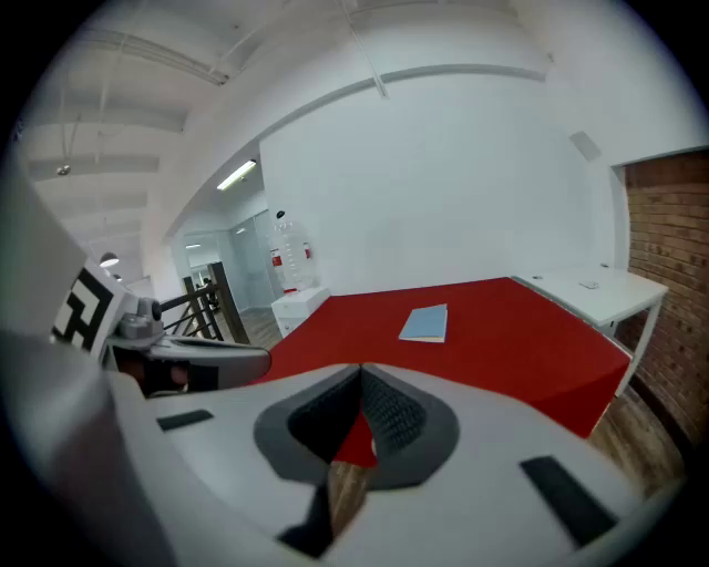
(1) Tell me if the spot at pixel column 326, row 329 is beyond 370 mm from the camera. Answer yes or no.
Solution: Yes
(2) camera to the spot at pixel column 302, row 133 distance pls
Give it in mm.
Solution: 926 mm
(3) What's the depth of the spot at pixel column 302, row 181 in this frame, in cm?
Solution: 102.2 cm
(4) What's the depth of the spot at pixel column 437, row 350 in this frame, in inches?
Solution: 17.9 in
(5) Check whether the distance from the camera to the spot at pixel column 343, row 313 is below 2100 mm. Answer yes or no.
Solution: Yes
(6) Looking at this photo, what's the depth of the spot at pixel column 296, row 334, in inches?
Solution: 28.7 in
